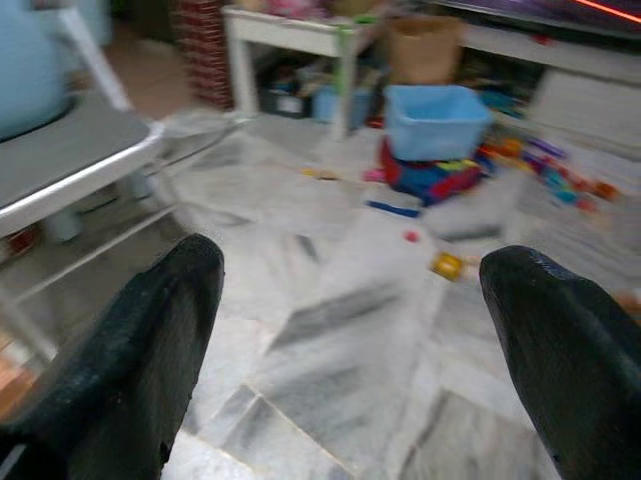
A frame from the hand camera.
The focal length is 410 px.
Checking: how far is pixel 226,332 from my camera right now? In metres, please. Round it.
Approximately 0.96 metres.

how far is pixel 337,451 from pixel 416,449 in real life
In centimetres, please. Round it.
About 15 centimetres.

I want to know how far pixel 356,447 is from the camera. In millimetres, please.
Its depth is about 789 millimetres.

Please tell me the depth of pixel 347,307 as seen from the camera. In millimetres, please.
The camera is 1008 millimetres from pixel 347,307.

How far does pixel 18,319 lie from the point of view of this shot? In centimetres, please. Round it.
Depth: 80 centimetres.

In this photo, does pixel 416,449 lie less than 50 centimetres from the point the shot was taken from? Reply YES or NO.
NO

